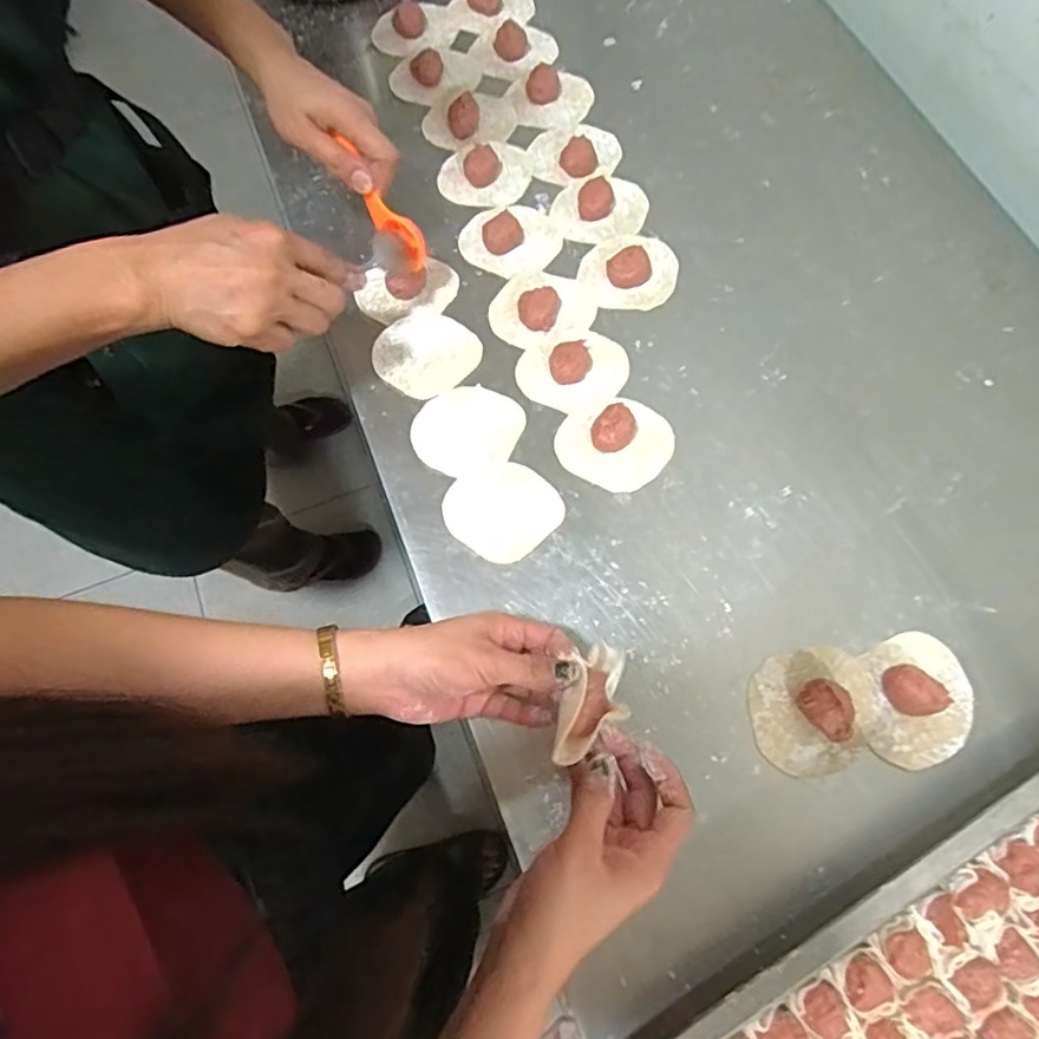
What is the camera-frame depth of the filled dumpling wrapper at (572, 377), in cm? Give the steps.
Edges: (515, 372), (630, 372)
True size across the line of sight ≈ 9.3 cm
Size in the image = 630 − 515 = 115 px
Focal length ≈ 670 px
Distance from the camera = focal length × true size / size in the image = 670 × 9.3 / 115 = 54.2 cm
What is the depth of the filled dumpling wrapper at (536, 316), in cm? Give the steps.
Edges: (488, 310), (598, 310)
True size across the line of sight ≈ 9.3 cm
Size in the image = 598 − 488 = 110 px
Distance from the camera = focal length × true size / size in the image = 670 × 9.3 / 110 = 56.6 cm
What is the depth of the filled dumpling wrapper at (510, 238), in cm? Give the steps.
Edges: (457, 242), (563, 242)
True size across the line of sight ≈ 9.4 cm
Size in the image = 563 − 457 = 106 px
Distance from the camera = focal length × true size / size in the image = 670 × 9.4 / 106 = 59.4 cm
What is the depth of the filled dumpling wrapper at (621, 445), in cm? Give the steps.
Edges: (553, 445), (675, 445)
True size across the line of sight ≈ 9.4 cm
Size in the image = 675 − 553 = 122 px
Distance from the camera = focal length × true size / size in the image = 670 × 9.4 / 122 = 51.6 cm
